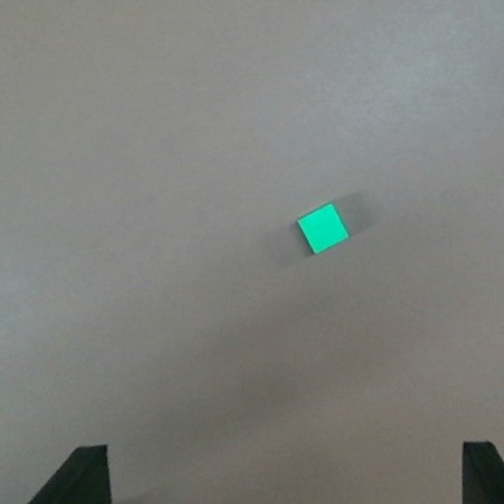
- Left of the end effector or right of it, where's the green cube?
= right
